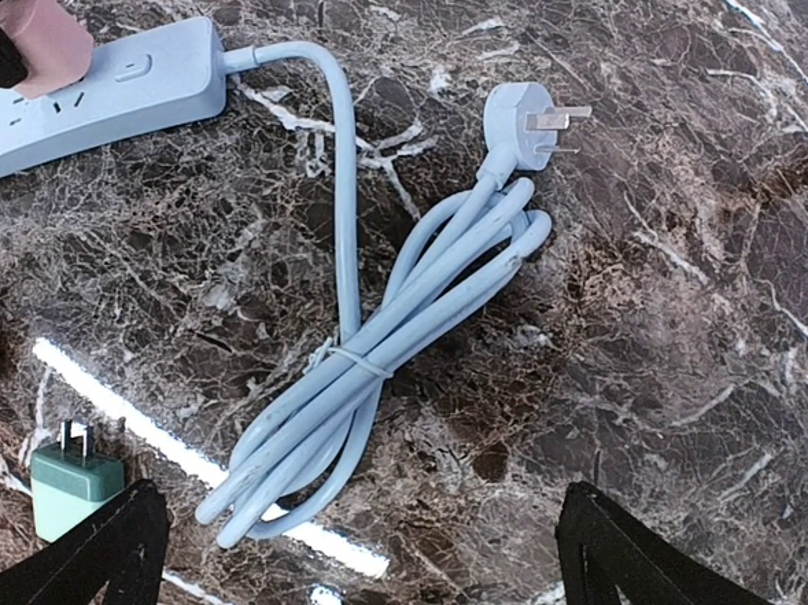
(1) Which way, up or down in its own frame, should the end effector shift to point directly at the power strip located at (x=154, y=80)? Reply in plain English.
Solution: For pointing at the power strip located at (x=154, y=80), the required vertical shift in the gripper frame is up.
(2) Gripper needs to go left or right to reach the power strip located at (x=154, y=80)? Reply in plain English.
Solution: Measured against the claw, the power strip located at (x=154, y=80) lies left.
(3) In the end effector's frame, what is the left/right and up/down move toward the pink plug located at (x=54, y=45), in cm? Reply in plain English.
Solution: To line the gripper up with the pink plug located at (x=54, y=45) in its own frame, it should move 12.5 cm to the left and 10.9 cm up.
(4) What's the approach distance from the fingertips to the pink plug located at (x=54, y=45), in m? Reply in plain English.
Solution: For the fingertips to be even with the pink plug located at (x=54, y=45), the arm must advance 0.108 m.
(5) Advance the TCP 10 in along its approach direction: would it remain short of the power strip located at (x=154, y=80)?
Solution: nope
